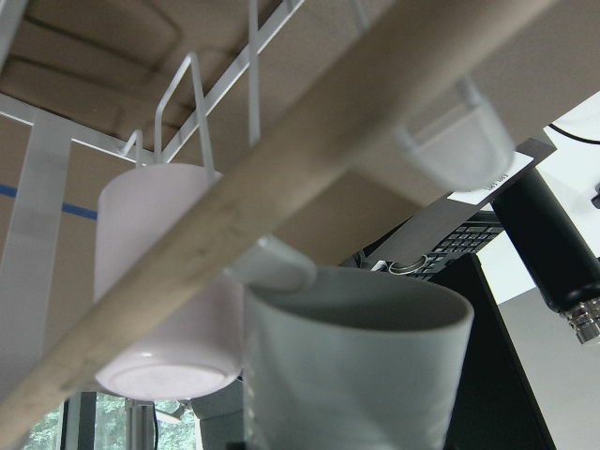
1. i need the depth for the spot at column 138, row 142
I need it in centimeters. Number only.
27.0
2. Can you tell if the spot at column 11, row 182 is more than 50 centimetres away from the camera?
no
3. Distance of the spot at column 100, row 276 from the lens in centimeters? Number only.
17.6
